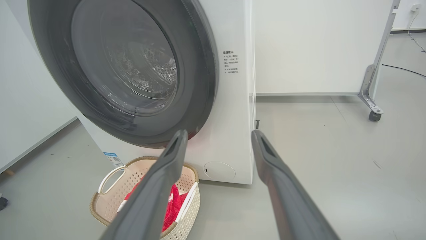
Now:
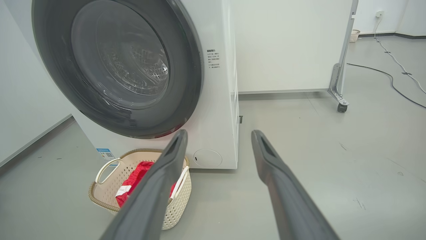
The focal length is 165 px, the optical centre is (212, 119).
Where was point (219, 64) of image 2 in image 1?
[237, 69]
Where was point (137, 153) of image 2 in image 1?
[144, 160]
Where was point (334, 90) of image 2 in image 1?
[366, 95]
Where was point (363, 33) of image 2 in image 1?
[395, 29]
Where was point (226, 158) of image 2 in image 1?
[240, 172]
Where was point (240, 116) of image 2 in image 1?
[256, 120]
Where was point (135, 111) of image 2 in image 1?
[140, 117]
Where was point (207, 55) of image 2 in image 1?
[223, 57]
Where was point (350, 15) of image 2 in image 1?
[392, 9]
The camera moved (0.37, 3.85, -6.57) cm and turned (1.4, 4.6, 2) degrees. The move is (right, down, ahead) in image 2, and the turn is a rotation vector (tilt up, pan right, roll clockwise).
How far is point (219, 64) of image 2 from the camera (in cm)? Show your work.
Same point in image 1: (237, 69)
Lens distortion: small
Corrected for the turn = (237, 69) rotated by (-1.4, -4.6, -2) degrees = (222, 73)
Disparity in y = 73 - 64 = 9 px, too small to triangulate
Estimated depth ~ 40.0 cm
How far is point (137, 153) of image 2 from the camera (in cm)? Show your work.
Same point in image 1: (144, 160)
Lens distortion: small
Corrected for the turn = (144, 160) rotated by (-1.4, -4.6, -2) degrees = (129, 169)
Disparity in y = 169 - 153 = 16 px
Pixels from centre = 169 - 119 = 50 px
Depth = (focal length * move down - pixels from centre * move ahead) / disparity = (165 * 3.85 - 50 * (-6.57)) / 16 = (635.25 - (-328.5)) / 16 = 963.75 / 16 = 60.2 cm
